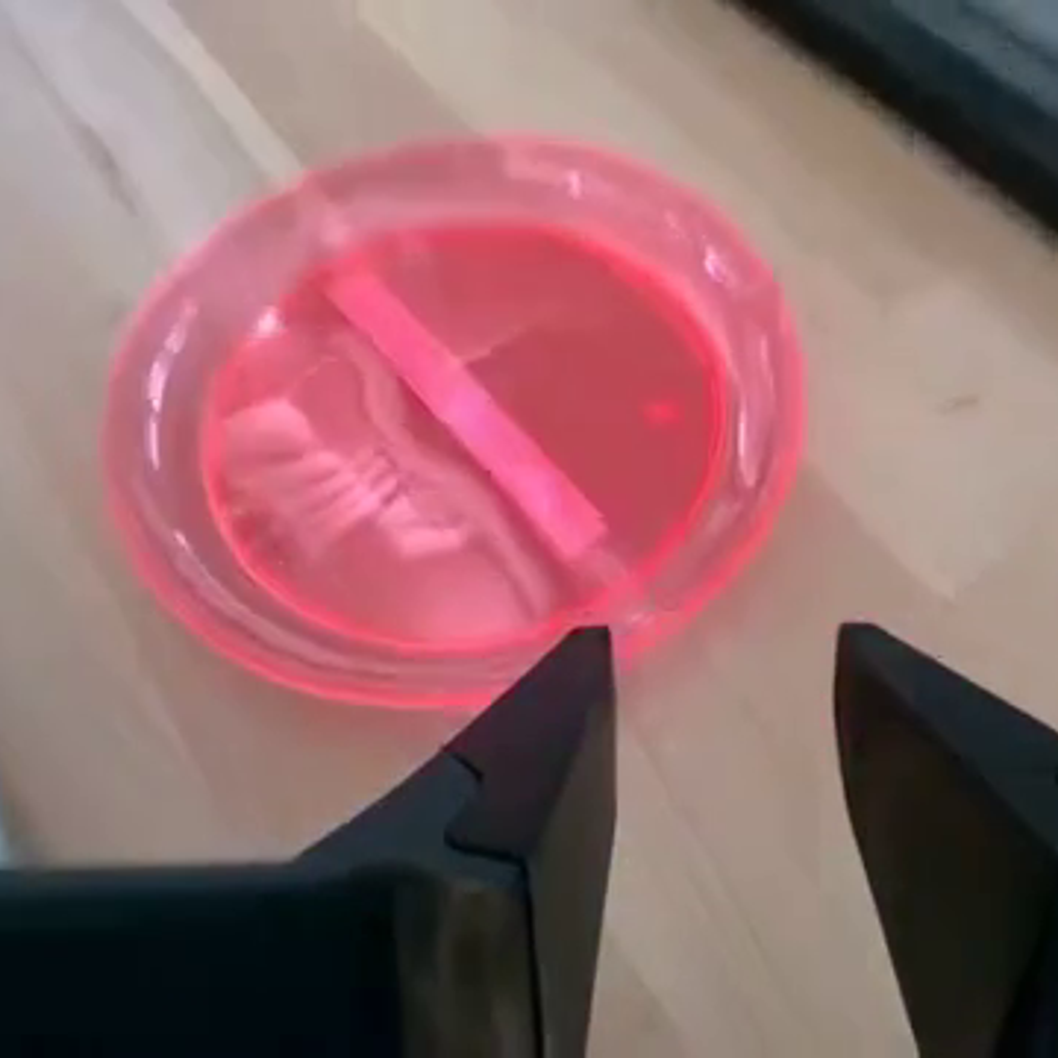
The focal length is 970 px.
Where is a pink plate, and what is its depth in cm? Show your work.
Pixel: (459, 415)
Edge pixels: (118, 529), (783, 311)
Size in the image = √((783 − 118)² + (529 − 311)²) = 700 px
Real size ≈ 16.4 cm
Distance = focal length × real size ÷ size in the image = 970 × 16.4 ÷ 700 = 22.7 cm
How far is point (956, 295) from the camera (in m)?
0.250
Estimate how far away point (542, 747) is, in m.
0.075
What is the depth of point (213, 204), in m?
0.265
